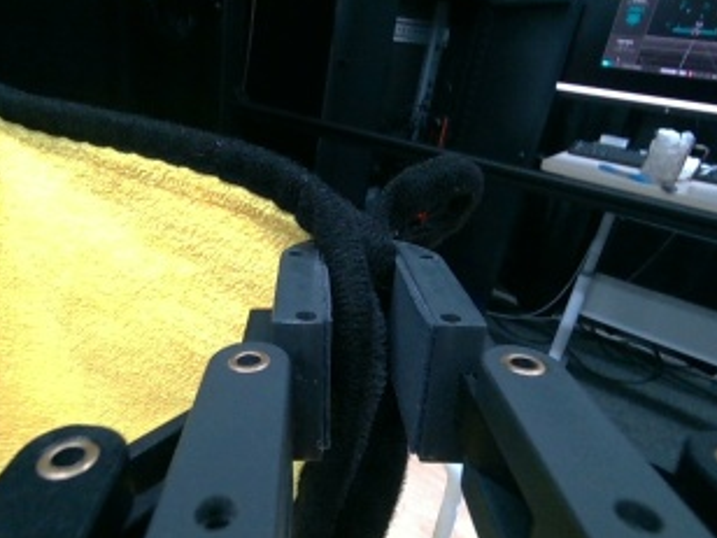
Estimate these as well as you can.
Measured from the camera, the spot at pixel (483, 420) is 6.9 cm away.
From where the picture was taken, the spot at pixel (345, 494) is about 8.9 cm away.
The z-distance from the camera to the spot at pixel (364, 103) is 153.1 cm.
The range from the camera to the spot at pixel (368, 317) is 8.8 cm.
